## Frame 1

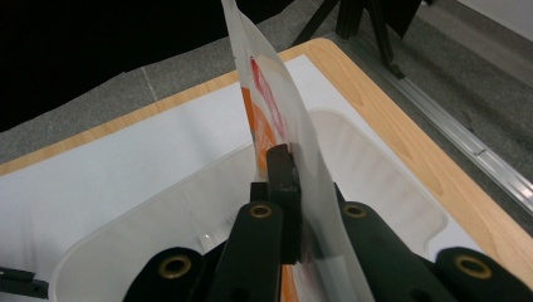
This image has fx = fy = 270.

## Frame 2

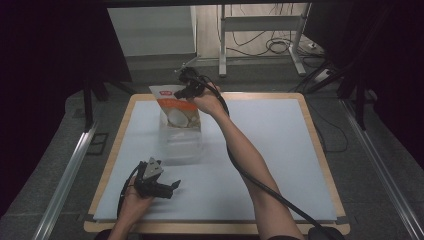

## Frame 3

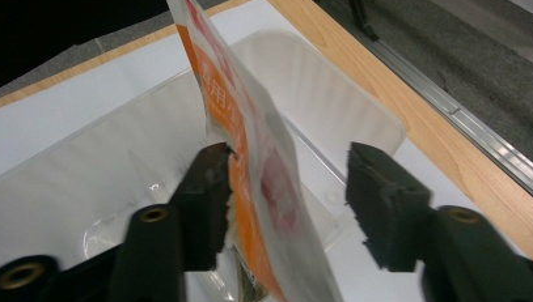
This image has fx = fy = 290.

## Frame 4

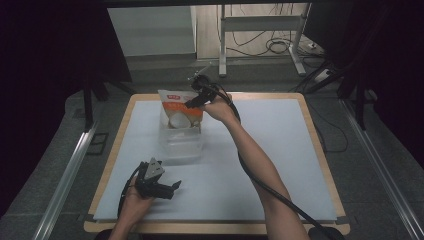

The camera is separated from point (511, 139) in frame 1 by 1048 mm.
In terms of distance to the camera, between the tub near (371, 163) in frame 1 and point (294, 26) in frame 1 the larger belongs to point (294, 26) in frame 1.
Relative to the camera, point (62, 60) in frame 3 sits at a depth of 1084 mm.
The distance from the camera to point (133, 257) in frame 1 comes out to 223 mm.
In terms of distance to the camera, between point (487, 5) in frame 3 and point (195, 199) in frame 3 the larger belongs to point (487, 5) in frame 3.
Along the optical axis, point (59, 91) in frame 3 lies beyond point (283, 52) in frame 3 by 87 mm.
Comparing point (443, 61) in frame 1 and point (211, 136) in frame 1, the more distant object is point (443, 61) in frame 1.
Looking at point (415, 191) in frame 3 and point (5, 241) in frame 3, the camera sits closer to point (415, 191) in frame 3.
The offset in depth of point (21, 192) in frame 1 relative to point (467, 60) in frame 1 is -968 mm.
